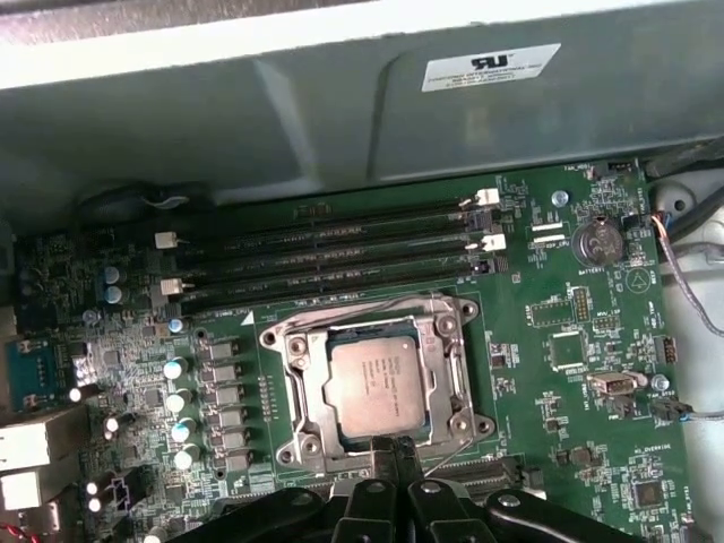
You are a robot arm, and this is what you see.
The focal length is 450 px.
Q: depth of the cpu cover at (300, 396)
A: Around 20.5 cm.
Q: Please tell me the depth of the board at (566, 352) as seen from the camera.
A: Around 21.4 cm.
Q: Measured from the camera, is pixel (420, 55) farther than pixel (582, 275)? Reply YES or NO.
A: NO.
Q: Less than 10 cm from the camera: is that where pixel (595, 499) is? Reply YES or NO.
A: NO.
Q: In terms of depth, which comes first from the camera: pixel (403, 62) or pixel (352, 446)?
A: Pixel (403, 62).
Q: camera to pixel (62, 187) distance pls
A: Around 15.8 cm.
